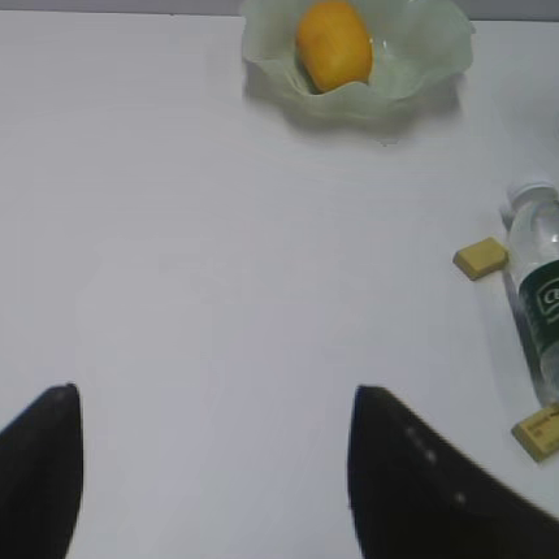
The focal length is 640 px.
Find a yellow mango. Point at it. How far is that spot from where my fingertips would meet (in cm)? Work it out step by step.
Where the fingertips would meet: at (212, 429), depth ≈ 12.0 cm
Yellow mango: at (332, 35), depth ≈ 56.3 cm
Ahead = object depth - fingertip depth = 56.3 - 12.0 = 44.3 cm
Right of the fingertips ≈ 11.3 cm
Down from the fingertips ≈ -22.9 cm
Total distance = sqrt(ahead^2 + right^2 + down^2) = sqrt(44.3^2 + 11.3^2 + (-22.9)^2) = 51.1 cm
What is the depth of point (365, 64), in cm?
55.9
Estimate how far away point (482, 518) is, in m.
0.076
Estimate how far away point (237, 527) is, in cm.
33.7
